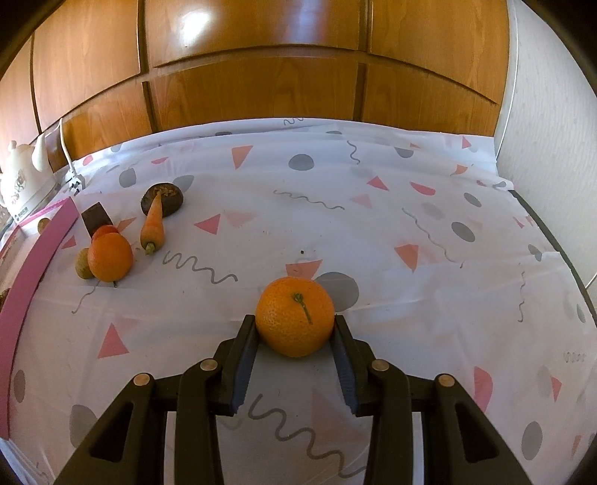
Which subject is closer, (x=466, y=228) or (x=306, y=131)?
(x=466, y=228)

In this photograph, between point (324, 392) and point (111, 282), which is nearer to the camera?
point (324, 392)

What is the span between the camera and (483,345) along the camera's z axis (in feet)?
0.353

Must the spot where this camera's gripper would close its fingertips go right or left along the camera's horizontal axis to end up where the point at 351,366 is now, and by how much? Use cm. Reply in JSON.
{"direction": "right", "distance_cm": 2.1}

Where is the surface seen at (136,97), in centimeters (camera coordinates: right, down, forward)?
(-29.9, -30.8, 27.4)

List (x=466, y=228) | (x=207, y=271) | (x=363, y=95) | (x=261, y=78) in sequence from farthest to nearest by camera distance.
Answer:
(x=363, y=95) > (x=261, y=78) > (x=466, y=228) > (x=207, y=271)

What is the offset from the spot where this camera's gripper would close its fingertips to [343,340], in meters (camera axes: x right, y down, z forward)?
(0.021, -0.001, -0.034)

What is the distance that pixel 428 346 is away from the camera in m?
0.113

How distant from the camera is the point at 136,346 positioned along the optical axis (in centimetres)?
10.8

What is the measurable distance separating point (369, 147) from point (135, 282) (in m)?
0.283

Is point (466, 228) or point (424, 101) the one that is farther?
point (424, 101)

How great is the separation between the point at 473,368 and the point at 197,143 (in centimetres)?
42.1

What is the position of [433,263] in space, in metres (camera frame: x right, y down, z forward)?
(0.111, 0.003, 0.159)

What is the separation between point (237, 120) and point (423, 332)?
16.03 inches

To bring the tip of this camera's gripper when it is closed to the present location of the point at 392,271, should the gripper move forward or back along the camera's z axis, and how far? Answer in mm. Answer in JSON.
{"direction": "forward", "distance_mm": 24}

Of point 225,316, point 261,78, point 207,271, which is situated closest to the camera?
point 225,316

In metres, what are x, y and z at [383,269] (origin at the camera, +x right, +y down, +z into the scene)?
(0.064, 0.007, 0.155)

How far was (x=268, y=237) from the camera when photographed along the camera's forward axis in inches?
6.92

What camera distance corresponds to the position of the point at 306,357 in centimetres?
11.2

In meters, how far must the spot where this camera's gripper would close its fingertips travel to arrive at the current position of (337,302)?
0.028

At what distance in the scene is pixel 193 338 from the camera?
0.117 m

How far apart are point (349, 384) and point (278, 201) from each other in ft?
0.563

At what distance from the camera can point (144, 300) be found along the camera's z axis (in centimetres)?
13.2

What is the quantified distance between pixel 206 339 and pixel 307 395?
2.47 inches

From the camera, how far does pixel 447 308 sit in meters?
0.130

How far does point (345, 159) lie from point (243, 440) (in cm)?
28.2

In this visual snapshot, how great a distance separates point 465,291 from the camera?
13.9cm
